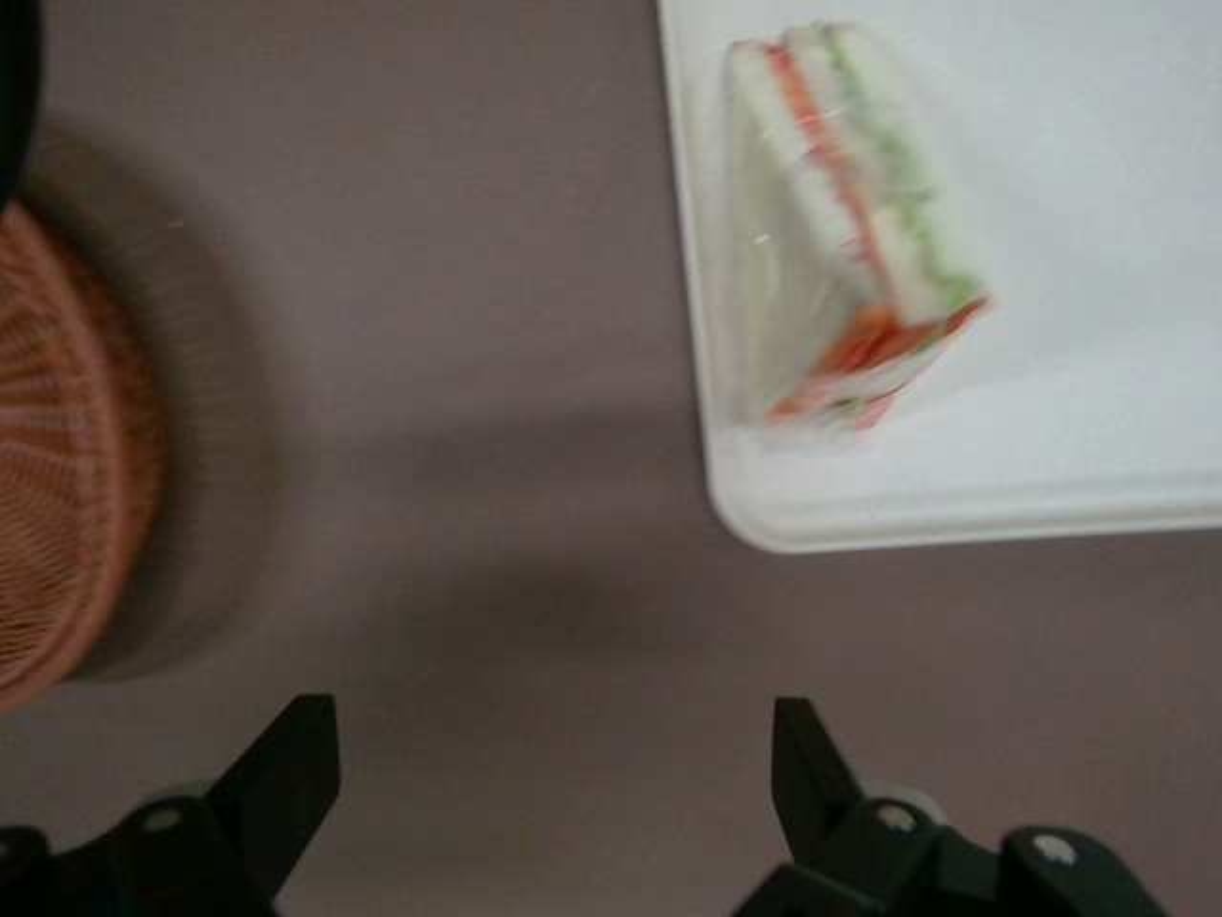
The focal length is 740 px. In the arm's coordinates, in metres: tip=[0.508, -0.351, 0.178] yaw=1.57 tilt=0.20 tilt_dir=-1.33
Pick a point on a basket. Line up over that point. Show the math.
Basket: pixel (60, 478)
Where the gripper would land: (660, 504)
Error right in the picture ≈ -0.289 m
Error up in the picture ≈ 0.009 m
Picture right, in the arm's axes = (cos(yaw), sin(yaw)) = (cos(1.57), sin(1.57)) = (0.001, 1.000)
Picture up, in the arm's axes = (-sin(yaw), cos(yaw)) = (-1.000, 0.001)
Move = error right × picture right + error up × picture up = -0.289 × (0.001, 1.000) + 0.009 × (-1.000, 0.001) = (-0.009, -0.289) m
Goal = tip + move = (0.508, -0.351) + (-0.009, -0.289) = (0.499, -0.640) m
Distance to move = √((-0.009)² + (-0.289)²) = 0.289 m
Lined up to begin with (within 0.02 m)? 0.289 ≥ 0.02, so no
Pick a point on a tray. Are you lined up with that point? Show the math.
Tray: pixel (1068, 438)
Where the gripper would land: (660, 504)
Error right in the picture ≈ 0.163 m
Error up in the picture ≈ 0.034 m
Picture right, in the arm's axes = (cos(yaw), sin(yaw)) = (cos(1.57), sin(1.57)) = (0.001, 1.000)
Picture up, in the arm's axes = (-sin(yaw), cos(yaw)) = (-1.000, 0.001)
Move = error right × picture right + error up × picture up = 0.163 × (0.001, 1.000) + 0.034 × (-1.000, 0.001) = (-0.034, 0.163) m
Goal = tip + move = (0.508, -0.351) + (-0.034, 0.163) = (0.474, -0.188) m
Distance to move = √((-0.034)² + 0.163²) = 0.167 m
Lined up (within 0.02 m)? 0.167 ≥ 0.02, so no
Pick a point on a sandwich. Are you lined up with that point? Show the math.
Sandwich: pixel (850, 228)
Where the gripper would land: (660, 504)
Error right in the picture ≈ 0.067 m
Error up in the picture ≈ 0.108 m
Picture right, in the arm's axes = (cos(yaw), sin(yaw)) = (cos(1.57), sin(1.57)) = (0.001, 1.000)
Picture up, in the arm's axes = (-sin(yaw), cos(yaw)) = (-1.000, 0.001)
Move = error right × picture right + error up × picture up = 0.067 × (0.001, 1.000) + 0.108 × (-1.000, 0.001) = (-0.108, 0.067) m
Goal = tip + move = (0.508, -0.351) + (-0.108, 0.067) = (0.400, -0.284) m
Distance to move = √((-0.108)² + 0.067²) = 0.127 m
Lined up (within 0.02 m)? 0.127 ≥ 0.02, so no
